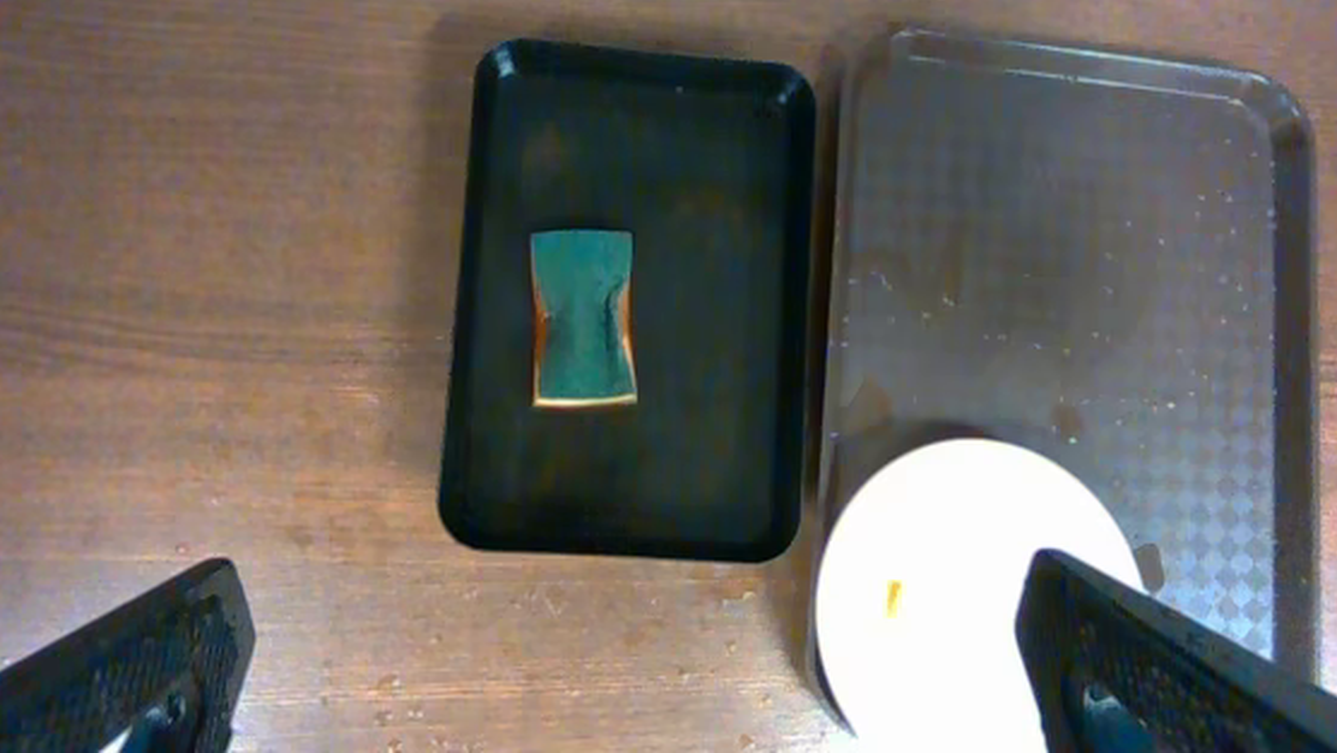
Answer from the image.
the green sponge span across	4.9 centimeters
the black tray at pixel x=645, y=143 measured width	20.1 centimeters
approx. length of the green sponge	9.3 centimeters
